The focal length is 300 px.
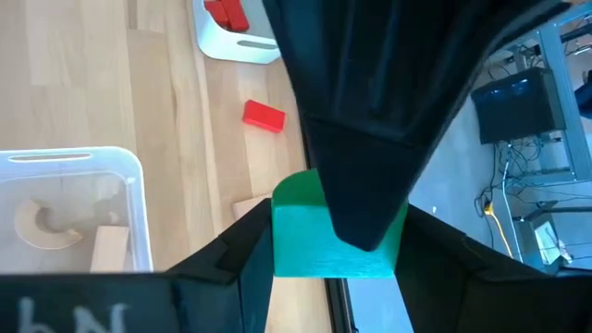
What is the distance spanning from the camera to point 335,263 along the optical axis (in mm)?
95

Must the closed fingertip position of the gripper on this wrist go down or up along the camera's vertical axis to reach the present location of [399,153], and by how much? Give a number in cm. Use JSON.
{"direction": "up", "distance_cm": 2.1}

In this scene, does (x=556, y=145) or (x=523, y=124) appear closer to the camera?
(x=523, y=124)

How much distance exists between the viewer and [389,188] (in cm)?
7.0

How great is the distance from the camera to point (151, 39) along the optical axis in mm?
388

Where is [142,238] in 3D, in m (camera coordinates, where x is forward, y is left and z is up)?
(0.315, 0.161, -0.078)

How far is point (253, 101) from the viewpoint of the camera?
442 mm

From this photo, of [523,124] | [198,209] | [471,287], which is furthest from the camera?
[523,124]

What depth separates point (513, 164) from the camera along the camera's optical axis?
2.422 meters

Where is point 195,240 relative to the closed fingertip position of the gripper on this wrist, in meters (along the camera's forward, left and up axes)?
(0.269, 0.136, -0.077)

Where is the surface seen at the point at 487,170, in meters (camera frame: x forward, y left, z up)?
(2.380, -1.537, -0.051)

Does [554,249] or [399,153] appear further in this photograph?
[554,249]

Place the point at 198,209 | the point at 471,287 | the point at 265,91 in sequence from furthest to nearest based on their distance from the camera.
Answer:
the point at 265,91, the point at 198,209, the point at 471,287

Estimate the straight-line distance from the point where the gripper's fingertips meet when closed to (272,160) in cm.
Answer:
34.8

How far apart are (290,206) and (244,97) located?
1.256ft

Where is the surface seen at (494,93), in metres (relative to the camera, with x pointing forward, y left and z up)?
(2.308, -1.543, 0.545)

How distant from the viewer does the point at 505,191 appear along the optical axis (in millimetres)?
2384

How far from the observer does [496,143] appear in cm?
247.1

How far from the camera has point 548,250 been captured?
2273 millimetres

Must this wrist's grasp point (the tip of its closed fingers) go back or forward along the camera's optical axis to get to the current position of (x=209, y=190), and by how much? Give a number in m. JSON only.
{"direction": "forward", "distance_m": 0.288}

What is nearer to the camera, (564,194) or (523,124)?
(523,124)

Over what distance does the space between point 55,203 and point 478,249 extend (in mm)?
379

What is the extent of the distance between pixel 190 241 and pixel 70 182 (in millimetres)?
145

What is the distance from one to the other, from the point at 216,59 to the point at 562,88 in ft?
8.485

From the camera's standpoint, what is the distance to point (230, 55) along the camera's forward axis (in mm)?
426

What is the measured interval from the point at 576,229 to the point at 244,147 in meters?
3.028

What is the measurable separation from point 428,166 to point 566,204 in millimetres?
1386
